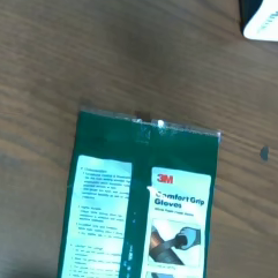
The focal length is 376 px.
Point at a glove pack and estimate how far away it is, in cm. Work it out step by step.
Pixel: (142, 249)
Endpoints: (62, 241), (208, 254)
Size in pixels = sqrt((208 - 62)^2 + (254 - 241)^2) = 147 px
Real size ≈ 13.8 cm
Depth = focal length * real size / size in pixels = 376 * 13.8 / 147 = 35.3 cm
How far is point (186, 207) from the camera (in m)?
0.353
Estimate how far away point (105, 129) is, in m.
0.353
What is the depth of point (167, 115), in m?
0.371
